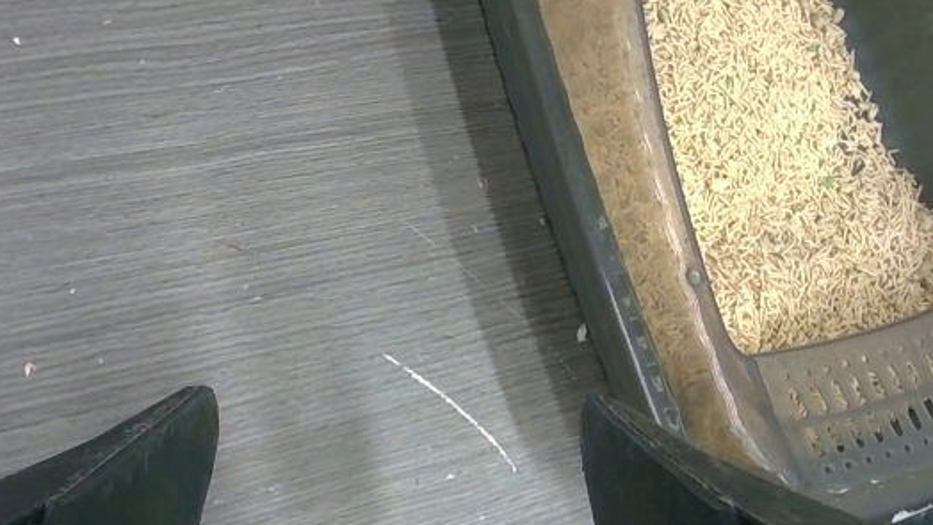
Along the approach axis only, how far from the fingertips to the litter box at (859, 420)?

0.062 meters.

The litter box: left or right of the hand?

Right.

